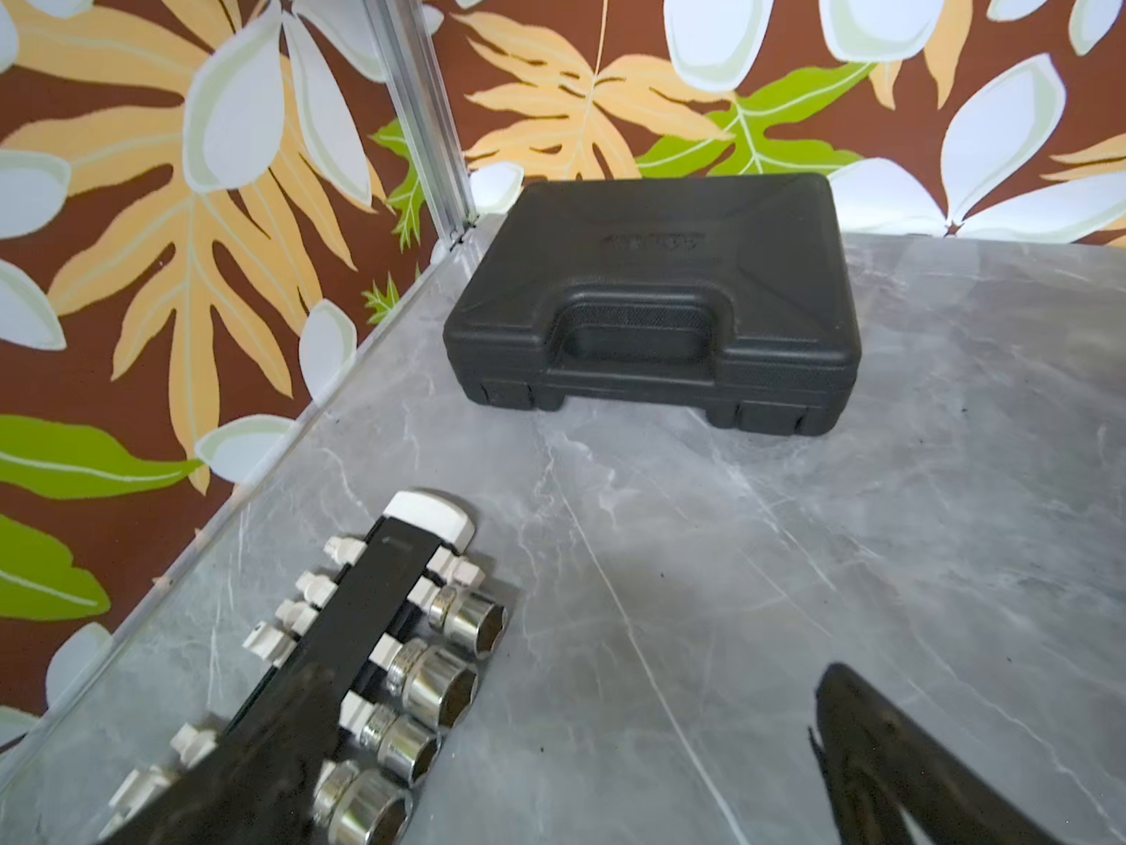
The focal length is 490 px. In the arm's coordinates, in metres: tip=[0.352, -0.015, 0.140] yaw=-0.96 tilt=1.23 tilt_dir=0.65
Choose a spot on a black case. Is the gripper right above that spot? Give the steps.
Black case: at (671, 288)
Spot straight below the gripper: (613, 805)
Offset right in the image ≈ 0.050 m
Offset up in the image ≈ 0.216 m
Image right, in the arm's axes = (cos(yaw), sin(yaw)) = (cos(-0.96), sin(-0.96)) = (0.574, -0.819)
Image up, in the arm's axes = (-sin(yaw), cos(yaw)) = (0.819, 0.574)
Move = offset right × image right + offset up × image up = 0.050 × (0.574, -0.819) + 0.216 × (0.819, 0.574) = (0.206, 0.083) m
Target = tip + move = (0.352, -0.015) + (0.206, 0.083) = (0.558, 0.068) m
Length of the move = √(0.206² + 0.083²) = 0.222 m
Lined up (within 0.02 m)? 0.222 ≥ 0.02, so no
